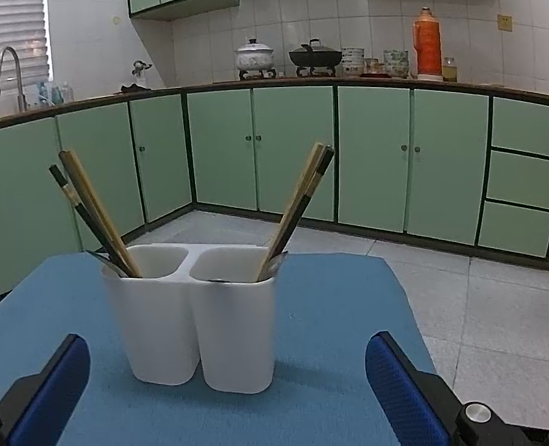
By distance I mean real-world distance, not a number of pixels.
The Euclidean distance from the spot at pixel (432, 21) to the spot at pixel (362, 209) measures 0.98 meters.
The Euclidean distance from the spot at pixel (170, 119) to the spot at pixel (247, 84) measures 0.51 meters.
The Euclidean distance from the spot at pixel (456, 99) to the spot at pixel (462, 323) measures 0.91 meters.
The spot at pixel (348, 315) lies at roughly 0.43 meters from the camera.
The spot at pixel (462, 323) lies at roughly 1.18 meters from the camera.
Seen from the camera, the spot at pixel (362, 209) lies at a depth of 1.83 meters.
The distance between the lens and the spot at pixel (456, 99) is 1.42 meters.
